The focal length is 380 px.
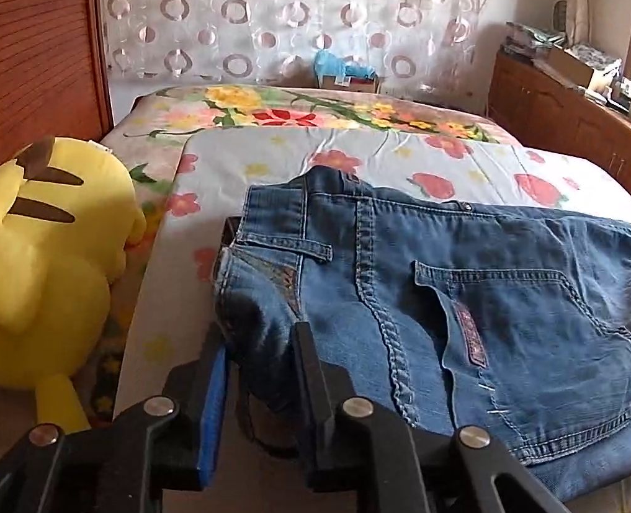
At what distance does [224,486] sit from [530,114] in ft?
7.112

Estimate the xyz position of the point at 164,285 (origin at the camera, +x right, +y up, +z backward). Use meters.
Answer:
(-0.095, -0.019, -0.230)

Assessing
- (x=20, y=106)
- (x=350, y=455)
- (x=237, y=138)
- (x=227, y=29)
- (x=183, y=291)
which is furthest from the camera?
(x=227, y=29)

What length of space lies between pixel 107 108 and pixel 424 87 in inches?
65.84

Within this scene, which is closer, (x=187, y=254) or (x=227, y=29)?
(x=187, y=254)

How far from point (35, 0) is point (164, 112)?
1.802 feet

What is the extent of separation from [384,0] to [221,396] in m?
2.119

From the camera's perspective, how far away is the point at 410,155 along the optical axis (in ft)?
1.345

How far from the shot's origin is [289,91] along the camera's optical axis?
1328 mm

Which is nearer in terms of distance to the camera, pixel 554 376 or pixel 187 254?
pixel 554 376

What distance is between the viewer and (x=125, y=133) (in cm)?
87.6

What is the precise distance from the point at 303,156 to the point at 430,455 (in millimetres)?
343

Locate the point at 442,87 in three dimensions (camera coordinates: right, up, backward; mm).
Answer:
(757, 951, -1978)

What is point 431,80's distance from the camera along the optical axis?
6.384 feet

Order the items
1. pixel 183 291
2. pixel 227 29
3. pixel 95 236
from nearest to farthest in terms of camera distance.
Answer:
1. pixel 183 291
2. pixel 95 236
3. pixel 227 29

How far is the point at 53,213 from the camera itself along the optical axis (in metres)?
0.389

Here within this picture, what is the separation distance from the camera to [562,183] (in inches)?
16.81

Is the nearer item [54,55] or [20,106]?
[20,106]

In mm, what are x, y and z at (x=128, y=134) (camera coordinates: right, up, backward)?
(-469, 310, -855)

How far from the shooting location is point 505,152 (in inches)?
18.24

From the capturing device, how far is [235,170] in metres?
0.342

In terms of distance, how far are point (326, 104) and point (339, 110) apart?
5.8cm

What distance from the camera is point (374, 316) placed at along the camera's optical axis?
0.190m
